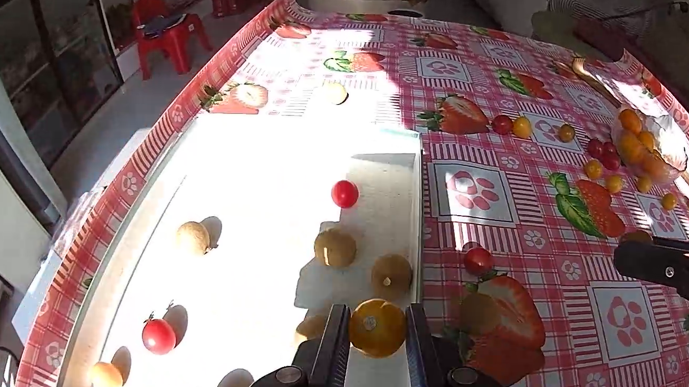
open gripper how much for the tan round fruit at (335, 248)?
~2.7 centimeters

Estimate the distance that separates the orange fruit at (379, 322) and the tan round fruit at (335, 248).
~9.9 centimeters

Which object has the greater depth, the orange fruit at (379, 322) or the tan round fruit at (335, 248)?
The tan round fruit

